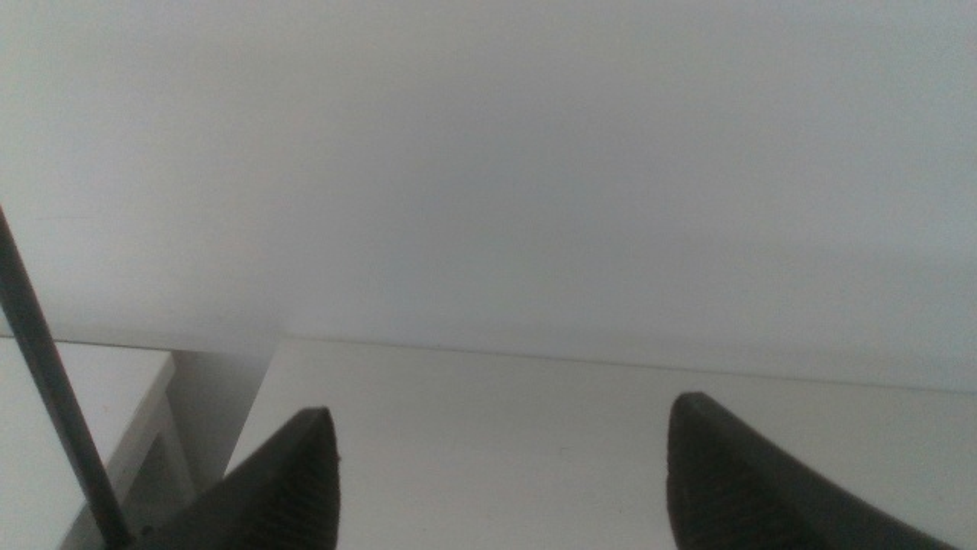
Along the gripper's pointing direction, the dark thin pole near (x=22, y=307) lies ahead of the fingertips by 279 mm.
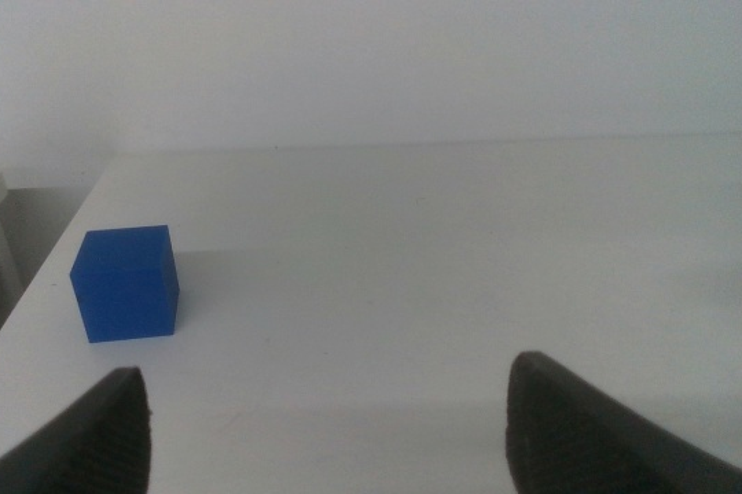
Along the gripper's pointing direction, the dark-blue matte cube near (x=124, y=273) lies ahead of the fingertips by 232 mm.
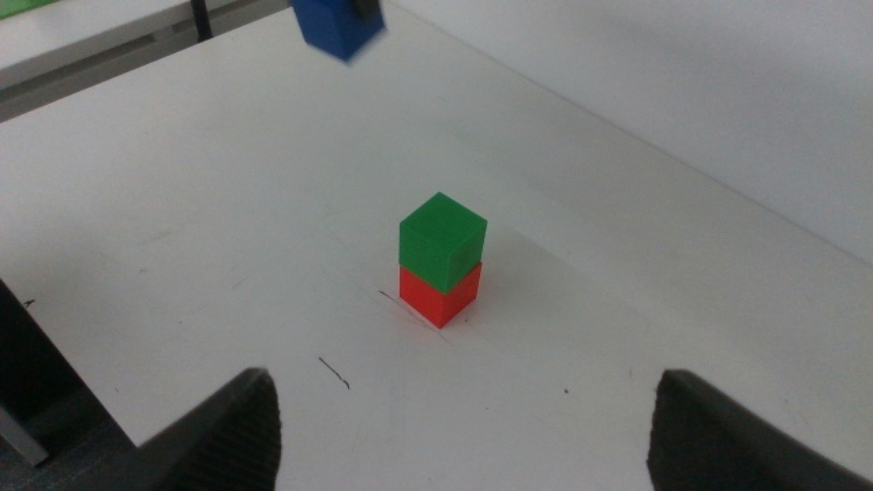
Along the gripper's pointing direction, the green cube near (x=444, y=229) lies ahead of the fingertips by 347 mm.
